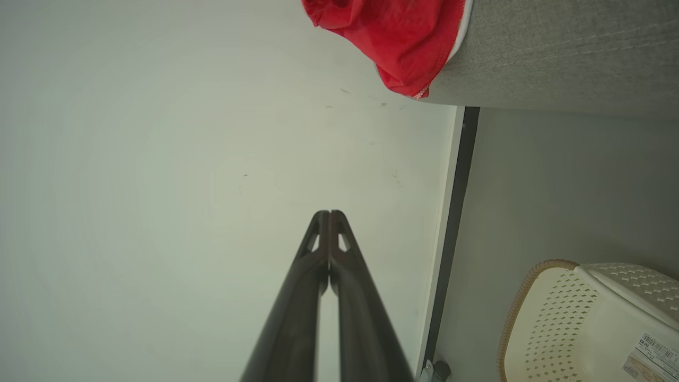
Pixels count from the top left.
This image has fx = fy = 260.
- camera proximity pixel (612, 92) vs pixel (574, 98): pixel (612, 92)
- pixel (148, 99) observed depth: 0.531 m
- pixel (489, 289) depth value: 0.654 m
- distance pixel (148, 99) to pixel (398, 29): 0.568 m
- farther from lens, pixel (398, 29) or pixel (482, 363): pixel (482, 363)
